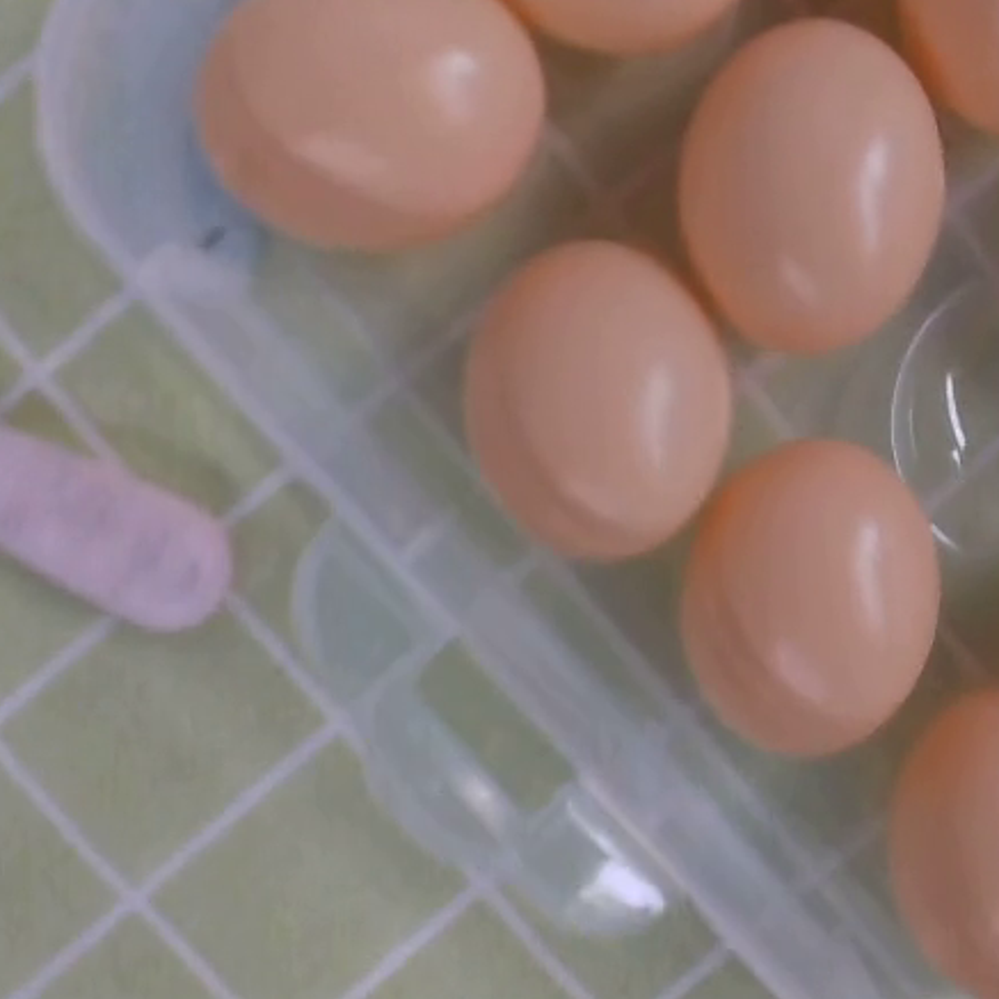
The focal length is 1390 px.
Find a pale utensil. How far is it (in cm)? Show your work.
Pixel: (92, 533)
Edges: (51, 582), (121, 464)
Span in the image = √((121 - 51)² + (582 - 464)²) = 137 px
Actual span ≈ 2.6 cm
Depth = focal length · actual span / span in the image = 1390 · 2.6 / 137 = 26.4 cm
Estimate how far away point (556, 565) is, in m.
0.264
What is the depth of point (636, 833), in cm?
26.7
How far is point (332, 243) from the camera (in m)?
0.229
